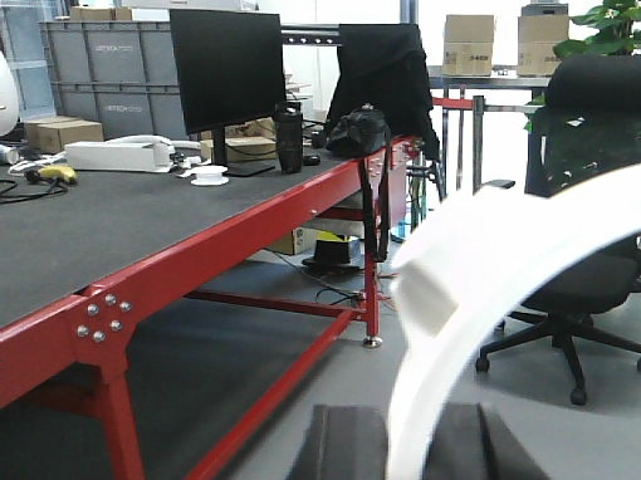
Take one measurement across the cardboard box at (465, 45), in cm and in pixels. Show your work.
Physical size ≈ 23.4 cm
Endpoints: (445, 45), (493, 45)
Size in the image = 493 - 445 = 48 px
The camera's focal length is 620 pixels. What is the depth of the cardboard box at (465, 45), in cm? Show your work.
Distance from the camera = focal length × physical size / size in the image = 620 × 23.4 / 48 = 302.2 cm
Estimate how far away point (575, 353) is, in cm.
213.0
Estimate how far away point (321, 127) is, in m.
2.36
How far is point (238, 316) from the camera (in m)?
2.67
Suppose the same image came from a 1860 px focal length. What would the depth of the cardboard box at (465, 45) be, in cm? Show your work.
Distance from the camera = focal length × physical size / size in the image = 1860 × 23.4 / 48 = 906.8 cm
